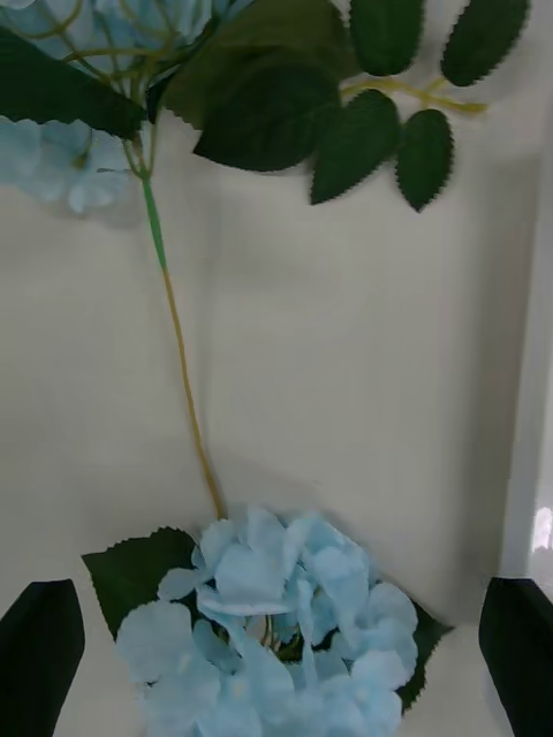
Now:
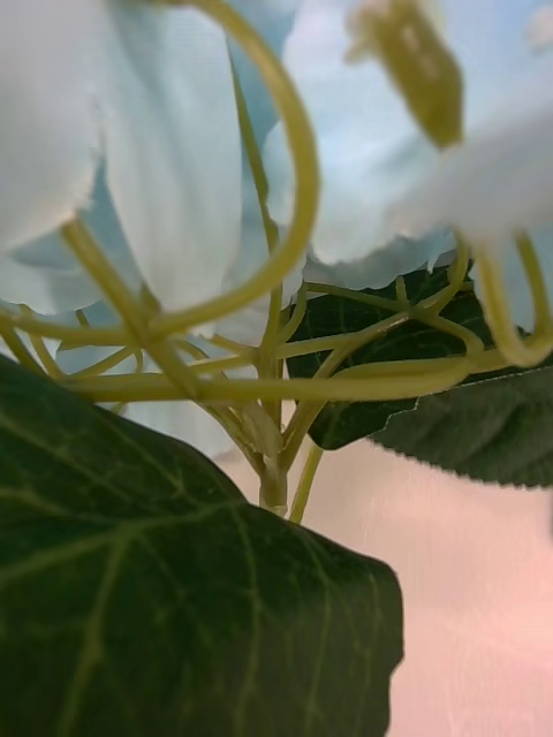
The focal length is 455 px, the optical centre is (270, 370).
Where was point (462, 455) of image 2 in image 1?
[249, 157]
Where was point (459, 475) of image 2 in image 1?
[252, 170]
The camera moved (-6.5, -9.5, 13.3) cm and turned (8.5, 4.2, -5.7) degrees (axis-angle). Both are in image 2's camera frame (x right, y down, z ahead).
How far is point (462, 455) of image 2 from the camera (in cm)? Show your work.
Match in image 1: (249, 157)
Lens distortion: small
With the camera's turn undone = (249, 157) rotated by (-8.5, -4.2, 5.7) degrees = (234, 231)
Disparity in x = 234 - 462 = -228 px
Pixels from centre = 234 - 270 = -36 px
Depth = (focal length * move right - pixels from centre * move ahead) / disparity = (455 * (-6.5) - (-36) * 13.3) / (-228) = (-2957.5 - (-478.8)) / (-228) = -2478.7 / (-228) = 10.9 cm
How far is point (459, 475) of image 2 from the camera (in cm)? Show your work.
Match in image 1: (252, 170)
Lens distortion: small
With the camera's turn undone = (252, 170) rotated by (-8.5, -4.2, 5.7) degrees = (236, 243)
Disparity in y = 243 - 475 = -232 px
Pixels from centre = 243 - 370 = -127 px
Depth = (focal length * move down - pixels from centre * move ahead) / disparity = (455 * (-9.5) - (-127) * 13.3) / (-232) = (-4322.5 - (-1689.1)) / (-232) = -2633.4 / (-232) = 11.4 cm
